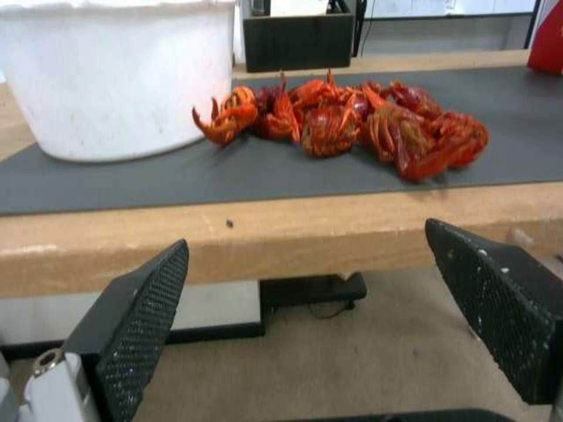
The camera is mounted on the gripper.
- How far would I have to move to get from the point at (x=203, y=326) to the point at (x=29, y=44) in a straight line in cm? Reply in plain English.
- Looks like 96 cm.
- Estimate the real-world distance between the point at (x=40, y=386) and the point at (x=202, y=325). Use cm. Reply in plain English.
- I get 106 cm.
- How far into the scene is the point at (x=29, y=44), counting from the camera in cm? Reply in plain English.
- Looks like 19 cm.
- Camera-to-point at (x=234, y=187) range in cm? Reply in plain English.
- I'd say 19 cm.
